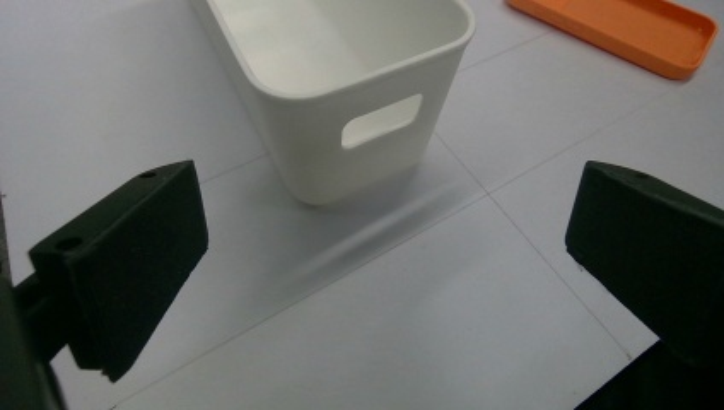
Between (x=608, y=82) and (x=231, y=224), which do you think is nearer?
(x=231, y=224)

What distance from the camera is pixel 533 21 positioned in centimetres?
30.1

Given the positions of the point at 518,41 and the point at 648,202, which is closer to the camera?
the point at 648,202

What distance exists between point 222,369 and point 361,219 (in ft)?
0.334

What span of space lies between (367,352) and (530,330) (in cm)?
8.1

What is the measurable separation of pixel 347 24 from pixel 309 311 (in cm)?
21.7

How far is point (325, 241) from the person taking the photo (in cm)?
20.4

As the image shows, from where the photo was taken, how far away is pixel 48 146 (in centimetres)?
23.2

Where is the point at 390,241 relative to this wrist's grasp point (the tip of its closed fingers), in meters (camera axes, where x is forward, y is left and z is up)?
(0.097, -0.011, -0.025)

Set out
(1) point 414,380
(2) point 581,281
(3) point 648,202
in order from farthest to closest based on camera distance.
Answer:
1. (2) point 581,281
2. (1) point 414,380
3. (3) point 648,202

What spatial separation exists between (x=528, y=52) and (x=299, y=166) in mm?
216

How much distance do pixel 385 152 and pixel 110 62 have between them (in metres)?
0.226

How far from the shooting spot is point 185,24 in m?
0.293

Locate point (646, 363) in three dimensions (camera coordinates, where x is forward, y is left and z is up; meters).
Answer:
(0.177, -0.137, -0.076)

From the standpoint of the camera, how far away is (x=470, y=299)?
19.0 centimetres

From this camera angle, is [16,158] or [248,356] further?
[16,158]

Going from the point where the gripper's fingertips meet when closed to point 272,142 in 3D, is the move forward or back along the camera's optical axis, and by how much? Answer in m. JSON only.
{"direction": "forward", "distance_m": 0.061}

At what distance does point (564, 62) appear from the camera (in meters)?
0.278

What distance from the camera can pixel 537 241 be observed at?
207 mm

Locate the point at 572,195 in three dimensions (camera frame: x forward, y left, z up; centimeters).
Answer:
(22.2, -12.7, 0.6)

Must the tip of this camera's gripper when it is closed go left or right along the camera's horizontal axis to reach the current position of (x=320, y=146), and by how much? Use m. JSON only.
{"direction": "left", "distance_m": 0.023}

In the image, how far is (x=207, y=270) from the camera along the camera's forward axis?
0.638 ft

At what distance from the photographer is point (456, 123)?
0.247 m

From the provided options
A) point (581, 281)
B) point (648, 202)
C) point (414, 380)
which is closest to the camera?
point (648, 202)

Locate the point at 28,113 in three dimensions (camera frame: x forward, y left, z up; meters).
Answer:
(0.245, 0.222, 0.061)

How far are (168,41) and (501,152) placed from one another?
0.259 metres

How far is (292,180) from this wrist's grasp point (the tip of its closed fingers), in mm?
90
